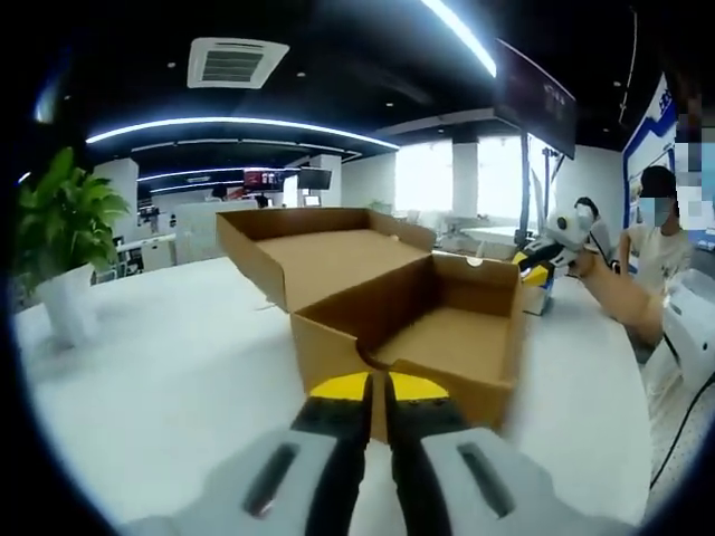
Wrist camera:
Q1. Which is the more faraway one, the point at 265,103 or the point at 213,154?
A1. That's the point at 213,154.

Q2. From the camera, how far is the point at 440,456 (cm)?
A2. Somewhere near 5.1 cm.

Q3. How much farther off is the point at 228,109 than the point at 513,439 (cm)?
A3. Estimated 228.9 cm.

Q4. Quick one: depth of the point at 494,344 (cm)?
A4. Depth: 25.5 cm.

Q5. How far off is the point at 268,381 from whoever took this picture (cm)?
A5. Estimated at 20.9 cm.

Q6. Give the 3D distance separating the point at 268,381 and the point at 513,439. Give it in cm.
A6. Straight line: 24.0 cm.

Q7. Please compute the straight-line distance between the point at 213,154 and the point at 228,109. Give it in cm.
A7. approx 225.8 cm

Q8. What's the distance between the point at 440,456 and the point at 265,103 (cm)?
A8. My estimate is 398.4 cm.

